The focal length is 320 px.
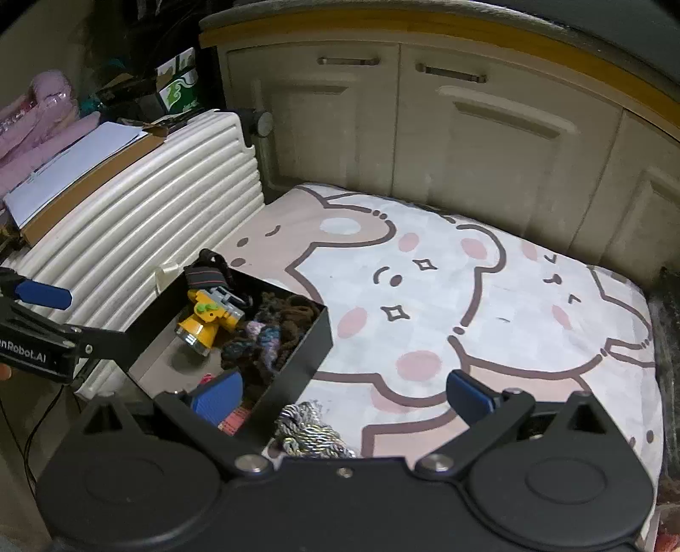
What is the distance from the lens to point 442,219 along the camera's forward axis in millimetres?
510

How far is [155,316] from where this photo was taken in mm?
334

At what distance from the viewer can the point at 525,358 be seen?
346 mm

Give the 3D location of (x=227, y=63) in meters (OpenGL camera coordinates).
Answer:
(-0.243, 0.483, -0.473)

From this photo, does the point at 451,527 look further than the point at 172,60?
No

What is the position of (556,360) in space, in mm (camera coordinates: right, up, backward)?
(270, -76, -340)

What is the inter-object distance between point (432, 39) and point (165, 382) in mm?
581

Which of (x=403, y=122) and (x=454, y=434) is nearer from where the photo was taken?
(x=454, y=434)

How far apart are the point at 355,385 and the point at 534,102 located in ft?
1.496

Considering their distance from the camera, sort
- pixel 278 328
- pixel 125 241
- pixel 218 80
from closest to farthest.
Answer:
1. pixel 278 328
2. pixel 125 241
3. pixel 218 80

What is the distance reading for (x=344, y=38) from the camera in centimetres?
36.5

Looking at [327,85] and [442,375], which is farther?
[327,85]

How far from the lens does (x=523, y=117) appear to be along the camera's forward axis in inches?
13.93

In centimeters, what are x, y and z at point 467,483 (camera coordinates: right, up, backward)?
(2.3, -3.4, -5.0)

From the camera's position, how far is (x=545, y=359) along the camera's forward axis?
1.126ft

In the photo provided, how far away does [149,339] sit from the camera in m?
0.333

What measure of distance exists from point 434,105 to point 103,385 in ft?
2.079

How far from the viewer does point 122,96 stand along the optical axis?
1.564 feet

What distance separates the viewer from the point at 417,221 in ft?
1.678

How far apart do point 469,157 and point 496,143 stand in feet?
0.178

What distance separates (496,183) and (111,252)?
0.577 metres

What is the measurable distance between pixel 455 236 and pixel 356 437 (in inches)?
13.68

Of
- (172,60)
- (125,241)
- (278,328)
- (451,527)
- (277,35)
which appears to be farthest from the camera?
(172,60)
